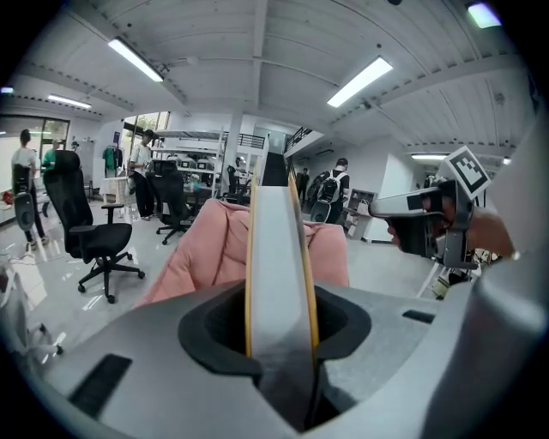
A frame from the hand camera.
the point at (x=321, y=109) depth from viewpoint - 235 cm
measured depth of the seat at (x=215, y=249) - 49 cm
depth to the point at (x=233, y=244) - 52 cm
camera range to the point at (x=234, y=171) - 274 cm
